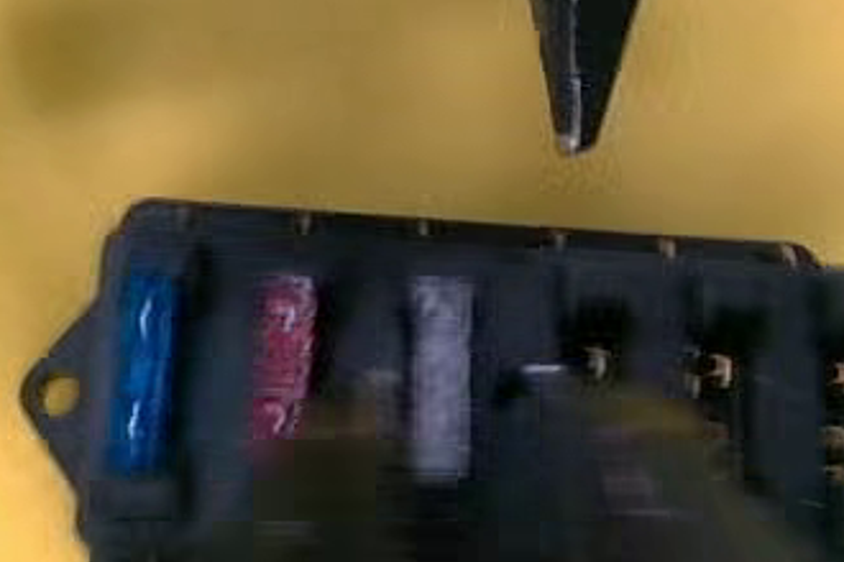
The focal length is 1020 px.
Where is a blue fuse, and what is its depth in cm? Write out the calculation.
Pixel: (152, 297)
Edge pixels: (135, 473), (152, 272)
Apparent size = sqrt((152 - 135)^2 + (473 - 272)^2) = 202 px
Physical size ≈ 2.2 cm
Distance from the camera = focal length * physical size / apparent size = 1020 * 2.2 / 202 = 11.1 cm
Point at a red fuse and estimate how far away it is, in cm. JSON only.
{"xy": [287, 310], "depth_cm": 11.5}
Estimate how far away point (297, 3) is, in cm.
14.6
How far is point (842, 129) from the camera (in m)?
0.151
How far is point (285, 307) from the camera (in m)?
0.115
